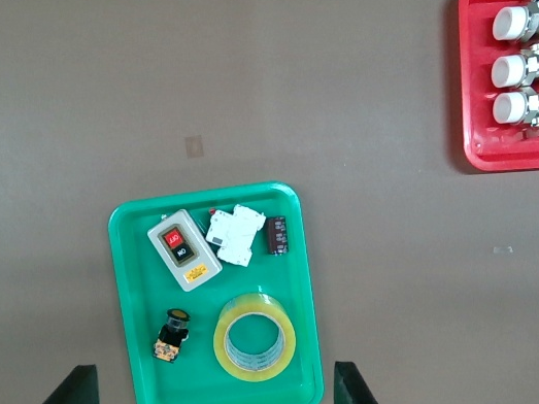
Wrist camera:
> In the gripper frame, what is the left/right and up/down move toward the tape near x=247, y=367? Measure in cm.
1.6 cm right, then 17.1 cm down
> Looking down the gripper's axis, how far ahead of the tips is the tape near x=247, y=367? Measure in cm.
36.5 cm
